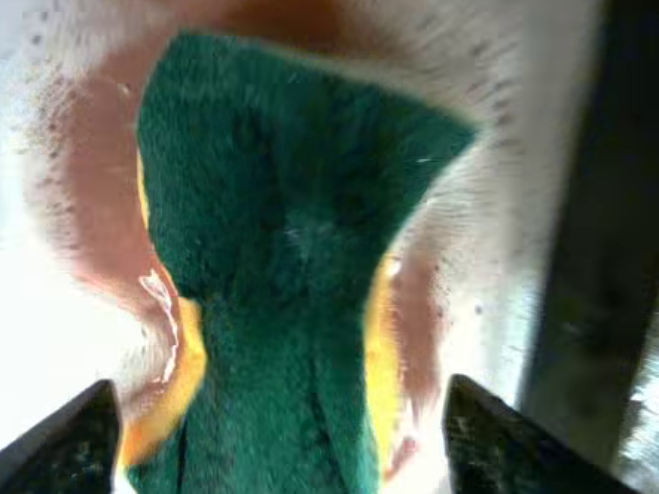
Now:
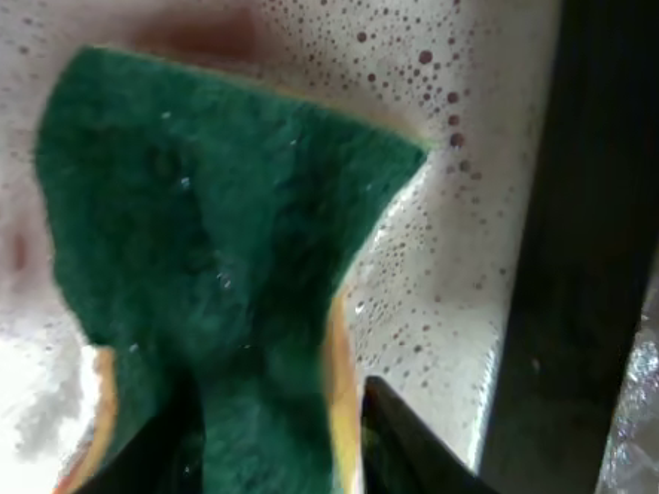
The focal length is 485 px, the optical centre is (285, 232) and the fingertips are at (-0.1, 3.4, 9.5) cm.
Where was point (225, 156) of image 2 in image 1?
[299, 127]
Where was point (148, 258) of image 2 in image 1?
[233, 214]
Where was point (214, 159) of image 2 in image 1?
[290, 129]
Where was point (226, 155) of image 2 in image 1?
[301, 126]
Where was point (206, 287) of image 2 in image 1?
[278, 243]
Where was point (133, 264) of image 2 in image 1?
[221, 219]
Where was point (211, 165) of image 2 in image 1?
[287, 134]
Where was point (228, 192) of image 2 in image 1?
[300, 159]
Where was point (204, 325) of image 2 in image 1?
[276, 277]
